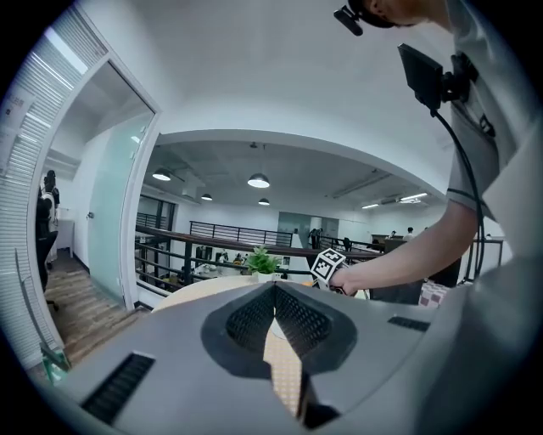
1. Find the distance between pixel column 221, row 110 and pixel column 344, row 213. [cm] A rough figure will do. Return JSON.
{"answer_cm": 677}
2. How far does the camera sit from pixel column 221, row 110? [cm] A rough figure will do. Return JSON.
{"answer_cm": 123}
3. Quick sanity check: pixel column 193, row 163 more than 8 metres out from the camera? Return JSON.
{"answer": false}
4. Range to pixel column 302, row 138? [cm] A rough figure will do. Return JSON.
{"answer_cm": 125}
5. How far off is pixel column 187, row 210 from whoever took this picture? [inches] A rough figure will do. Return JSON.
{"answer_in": 263}
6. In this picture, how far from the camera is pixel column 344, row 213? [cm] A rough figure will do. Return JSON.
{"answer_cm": 621}
